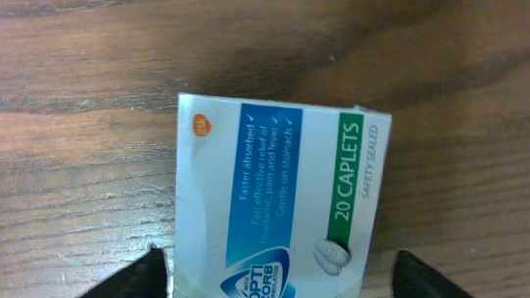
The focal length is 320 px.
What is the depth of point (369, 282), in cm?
11.0
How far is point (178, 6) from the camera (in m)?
0.098
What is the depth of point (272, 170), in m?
0.067
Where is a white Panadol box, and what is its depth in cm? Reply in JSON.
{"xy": [280, 161], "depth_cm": 6.7}
